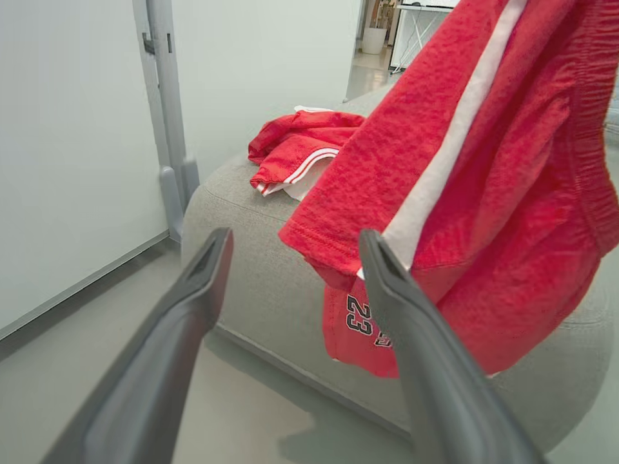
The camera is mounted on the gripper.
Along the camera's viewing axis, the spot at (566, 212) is 17.2 centimetres out.
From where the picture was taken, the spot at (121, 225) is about 62.6 centimetres away.
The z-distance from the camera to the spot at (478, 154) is 17.9 centimetres.
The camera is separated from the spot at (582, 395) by 30.7 centimetres.
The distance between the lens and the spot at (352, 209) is 20.4 centimetres.
